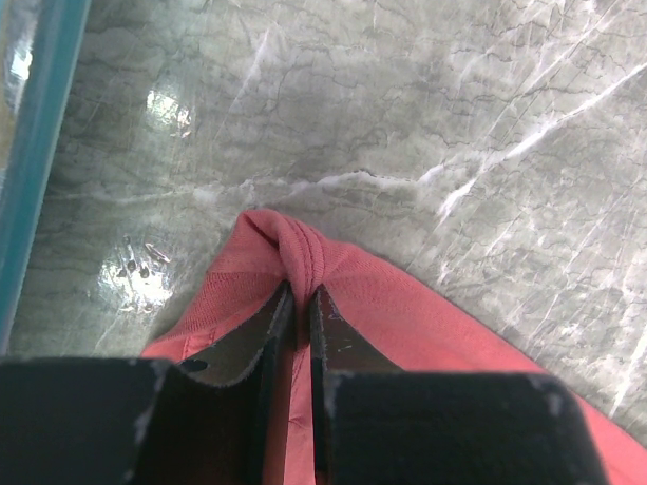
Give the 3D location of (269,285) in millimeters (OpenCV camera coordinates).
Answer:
(-21, 16, 158)

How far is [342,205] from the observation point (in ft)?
0.540

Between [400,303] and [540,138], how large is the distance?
0.303 feet

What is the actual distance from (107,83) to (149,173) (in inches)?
1.25

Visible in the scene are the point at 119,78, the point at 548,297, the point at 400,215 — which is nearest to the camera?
the point at 119,78

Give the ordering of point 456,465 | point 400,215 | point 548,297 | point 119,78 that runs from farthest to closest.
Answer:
point 548,297, point 400,215, point 119,78, point 456,465

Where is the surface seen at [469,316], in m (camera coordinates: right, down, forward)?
(0.066, 0.034, 0.188)

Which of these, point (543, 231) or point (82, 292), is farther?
point (543, 231)

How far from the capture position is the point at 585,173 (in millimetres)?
185

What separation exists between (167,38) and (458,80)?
0.354 ft

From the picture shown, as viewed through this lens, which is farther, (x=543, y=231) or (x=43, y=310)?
(x=543, y=231)

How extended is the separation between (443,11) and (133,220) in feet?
0.454

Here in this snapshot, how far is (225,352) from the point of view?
0.083 metres

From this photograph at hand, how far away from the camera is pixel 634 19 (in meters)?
0.170

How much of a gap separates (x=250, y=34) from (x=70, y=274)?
0.355 ft

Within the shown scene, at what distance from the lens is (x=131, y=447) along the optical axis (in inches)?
1.17

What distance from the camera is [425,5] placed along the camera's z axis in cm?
15.1

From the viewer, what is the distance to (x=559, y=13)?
162 mm

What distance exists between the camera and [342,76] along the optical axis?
151 millimetres

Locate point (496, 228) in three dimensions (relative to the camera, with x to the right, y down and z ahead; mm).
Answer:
(76, -6, 182)

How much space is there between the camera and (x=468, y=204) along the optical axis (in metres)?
0.176

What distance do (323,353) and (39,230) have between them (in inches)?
4.73
